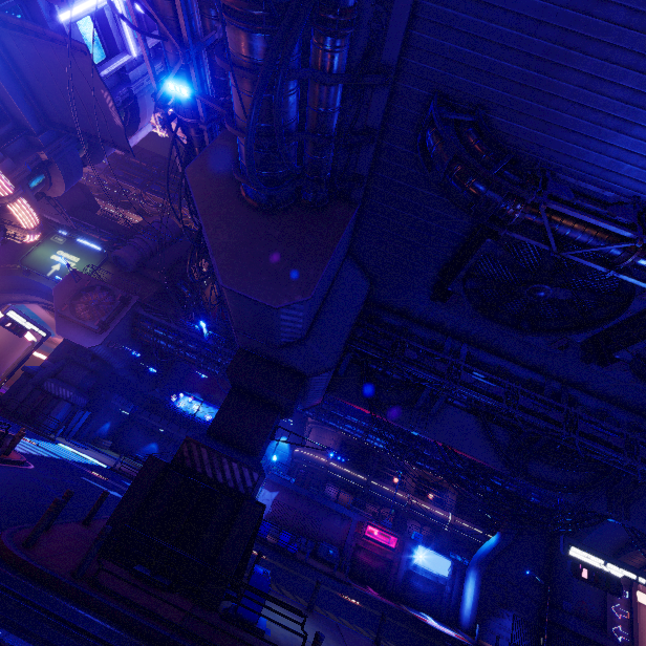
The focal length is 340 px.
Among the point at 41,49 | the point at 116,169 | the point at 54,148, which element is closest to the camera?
the point at 41,49

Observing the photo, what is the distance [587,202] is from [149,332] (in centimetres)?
3508

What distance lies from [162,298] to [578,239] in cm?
4119

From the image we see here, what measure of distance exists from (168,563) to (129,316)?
27.6 meters

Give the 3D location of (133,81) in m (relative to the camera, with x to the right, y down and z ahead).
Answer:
(-10.01, -12.79, 17.91)

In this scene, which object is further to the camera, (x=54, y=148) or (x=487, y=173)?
(x=54, y=148)

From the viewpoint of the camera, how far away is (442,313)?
1522 cm

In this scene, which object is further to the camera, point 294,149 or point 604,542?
point 604,542

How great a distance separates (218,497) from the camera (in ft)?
34.8

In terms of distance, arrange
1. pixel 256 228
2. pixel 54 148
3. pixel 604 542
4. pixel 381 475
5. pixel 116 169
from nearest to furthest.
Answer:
pixel 256 228, pixel 54 148, pixel 604 542, pixel 381 475, pixel 116 169

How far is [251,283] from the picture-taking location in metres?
9.65

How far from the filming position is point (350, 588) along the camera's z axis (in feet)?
78.8

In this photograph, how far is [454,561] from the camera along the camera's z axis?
102 ft

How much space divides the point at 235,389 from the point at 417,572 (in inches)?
1181

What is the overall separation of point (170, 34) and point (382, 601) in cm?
3456

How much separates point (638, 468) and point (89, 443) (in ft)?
141

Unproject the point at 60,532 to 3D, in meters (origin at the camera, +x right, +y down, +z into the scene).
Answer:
(-7.50, 5.98, 9.64)

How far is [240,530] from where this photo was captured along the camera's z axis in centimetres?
1014

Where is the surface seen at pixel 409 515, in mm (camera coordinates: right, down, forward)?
(9870, 21923, 38051)

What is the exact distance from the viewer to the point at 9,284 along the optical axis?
1529 inches

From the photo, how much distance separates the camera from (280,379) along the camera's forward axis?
1308 centimetres

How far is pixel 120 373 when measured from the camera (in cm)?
3789

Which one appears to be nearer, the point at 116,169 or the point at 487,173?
the point at 487,173
